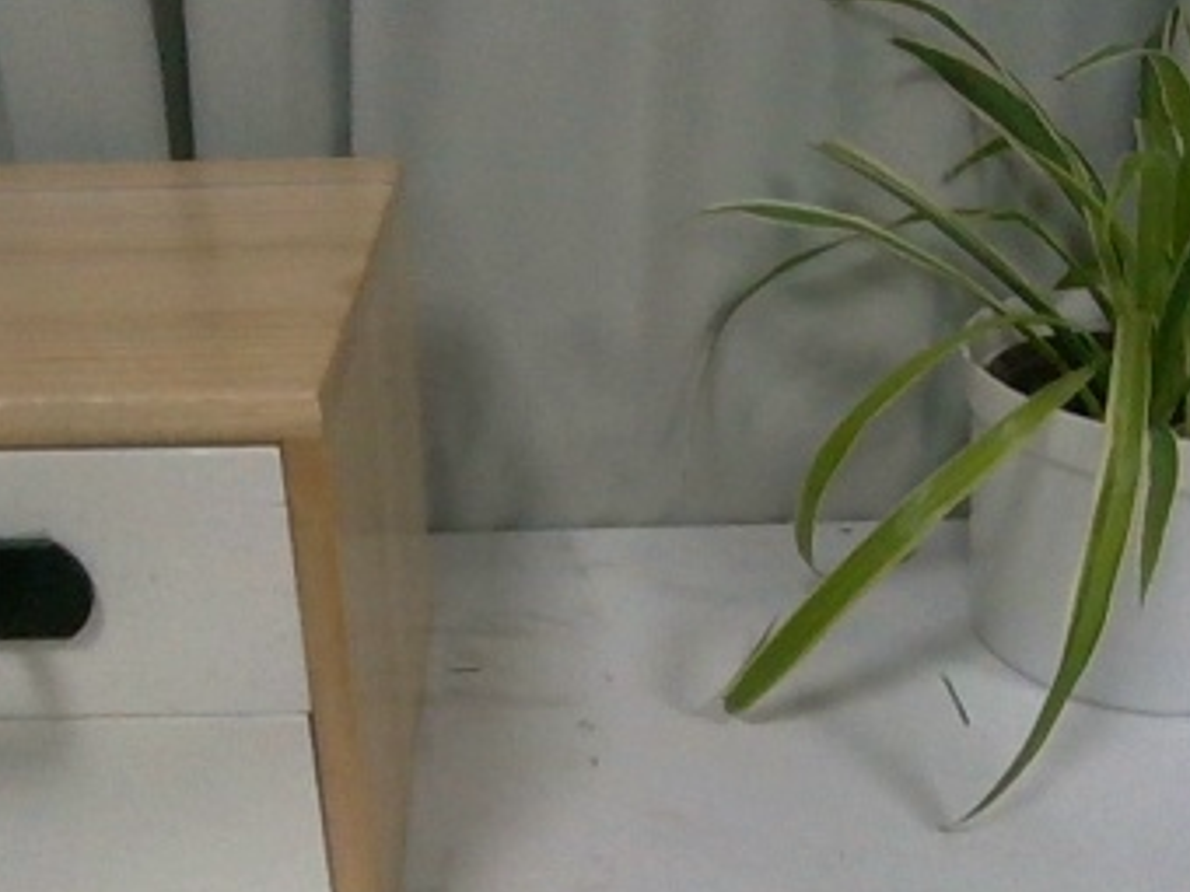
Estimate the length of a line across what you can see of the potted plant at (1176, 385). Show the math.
Actual span ~ 28.2 cm
Edges: (1176, 8), (1176, 704)
Apparent span = 704 - 8 = 696 px
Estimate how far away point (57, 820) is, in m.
0.390
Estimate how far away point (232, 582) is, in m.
0.351
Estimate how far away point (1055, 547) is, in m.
0.544
